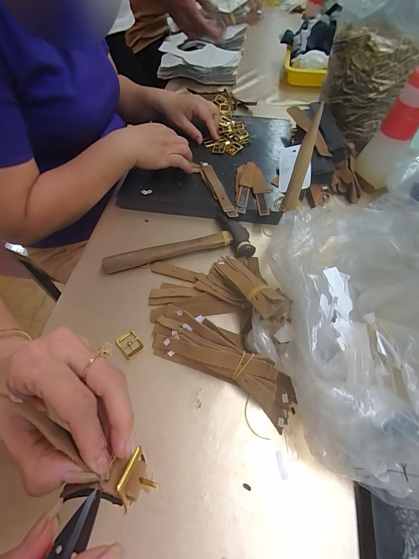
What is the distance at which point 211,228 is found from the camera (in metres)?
0.44

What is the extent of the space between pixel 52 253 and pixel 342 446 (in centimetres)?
54.7

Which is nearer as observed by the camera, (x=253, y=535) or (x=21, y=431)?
(x=21, y=431)

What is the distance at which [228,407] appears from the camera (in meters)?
0.29

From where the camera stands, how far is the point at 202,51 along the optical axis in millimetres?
661

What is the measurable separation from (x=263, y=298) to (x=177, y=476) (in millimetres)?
197

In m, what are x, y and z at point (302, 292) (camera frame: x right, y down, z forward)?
(0.099, 0.013, 0.281)

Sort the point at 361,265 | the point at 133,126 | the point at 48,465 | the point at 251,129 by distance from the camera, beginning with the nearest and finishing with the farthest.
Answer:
the point at 48,465 → the point at 361,265 → the point at 133,126 → the point at 251,129

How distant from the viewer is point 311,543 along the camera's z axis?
9.01 inches

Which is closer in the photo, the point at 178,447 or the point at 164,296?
the point at 178,447

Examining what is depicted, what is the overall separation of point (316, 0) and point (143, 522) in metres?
1.47

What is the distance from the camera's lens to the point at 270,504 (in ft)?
0.79

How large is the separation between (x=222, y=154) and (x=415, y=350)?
42.9 centimetres

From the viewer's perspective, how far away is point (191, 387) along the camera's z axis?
0.30m

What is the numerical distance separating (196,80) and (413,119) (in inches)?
21.16

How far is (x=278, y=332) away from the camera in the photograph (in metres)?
0.32

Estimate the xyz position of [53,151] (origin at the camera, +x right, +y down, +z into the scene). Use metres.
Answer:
(-0.228, -0.186, 0.386)

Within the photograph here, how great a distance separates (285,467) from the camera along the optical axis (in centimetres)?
25.8

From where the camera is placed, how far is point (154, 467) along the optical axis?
25.5cm

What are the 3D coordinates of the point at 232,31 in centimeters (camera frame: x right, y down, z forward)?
(5.6, -61.4, 65.5)

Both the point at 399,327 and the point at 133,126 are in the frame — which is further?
the point at 133,126

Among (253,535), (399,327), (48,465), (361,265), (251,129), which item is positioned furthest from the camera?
(251,129)

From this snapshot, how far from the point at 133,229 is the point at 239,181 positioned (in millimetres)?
195
